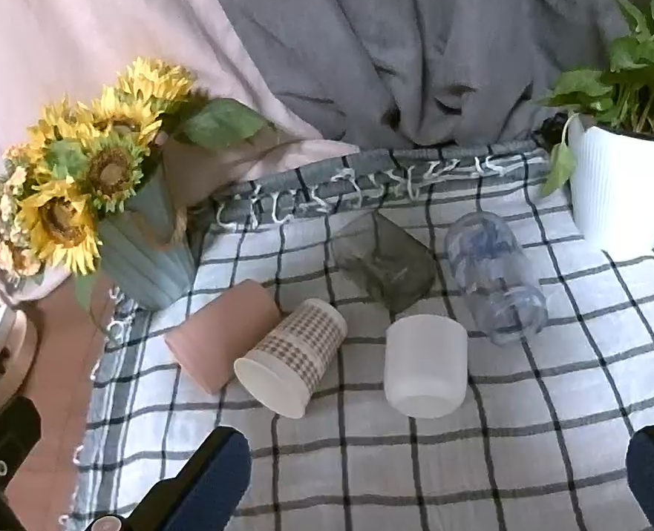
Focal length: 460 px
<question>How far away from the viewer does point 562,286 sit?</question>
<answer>40.7 centimeters</answer>
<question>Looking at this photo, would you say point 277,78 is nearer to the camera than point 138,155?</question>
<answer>no</answer>
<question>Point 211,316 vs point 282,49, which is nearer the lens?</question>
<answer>point 211,316</answer>
